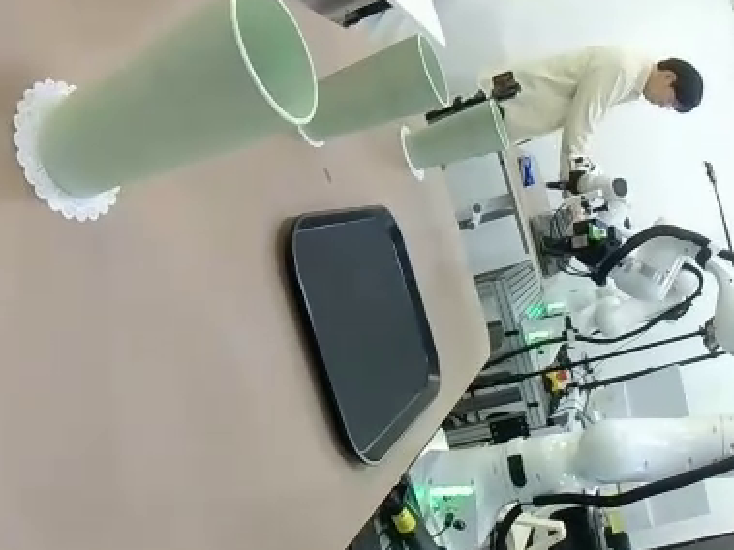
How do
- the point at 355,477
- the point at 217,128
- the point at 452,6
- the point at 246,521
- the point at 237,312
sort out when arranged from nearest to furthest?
the point at 217,128
the point at 246,521
the point at 237,312
the point at 355,477
the point at 452,6

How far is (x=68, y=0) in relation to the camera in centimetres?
46.1

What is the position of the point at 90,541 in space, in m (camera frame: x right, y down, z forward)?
(-0.156, 0.144, 0.350)

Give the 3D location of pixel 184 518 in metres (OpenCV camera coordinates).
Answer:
(-0.122, 0.158, 0.435)

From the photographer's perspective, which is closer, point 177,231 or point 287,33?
point 287,33

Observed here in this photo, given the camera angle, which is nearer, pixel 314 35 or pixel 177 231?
pixel 177 231

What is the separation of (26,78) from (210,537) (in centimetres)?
32.9

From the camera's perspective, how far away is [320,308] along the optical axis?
75.0 centimetres

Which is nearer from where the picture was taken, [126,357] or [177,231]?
[126,357]

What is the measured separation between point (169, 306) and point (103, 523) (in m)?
0.17

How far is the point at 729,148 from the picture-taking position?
330.4 cm

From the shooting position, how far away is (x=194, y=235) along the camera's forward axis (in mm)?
555

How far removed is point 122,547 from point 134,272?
7.30 inches

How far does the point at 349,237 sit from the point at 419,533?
46.8 cm

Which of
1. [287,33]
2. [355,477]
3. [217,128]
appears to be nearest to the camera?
[217,128]

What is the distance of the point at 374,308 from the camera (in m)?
0.91

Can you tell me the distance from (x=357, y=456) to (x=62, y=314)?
1.342ft

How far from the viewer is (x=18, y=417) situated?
334mm

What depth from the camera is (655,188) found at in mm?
3459

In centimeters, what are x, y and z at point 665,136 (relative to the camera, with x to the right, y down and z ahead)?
(154.0, -75.1, 340.6)

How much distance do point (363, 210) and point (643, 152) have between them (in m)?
2.95

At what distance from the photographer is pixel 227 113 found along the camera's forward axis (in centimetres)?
35.0

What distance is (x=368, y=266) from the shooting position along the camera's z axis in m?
0.93
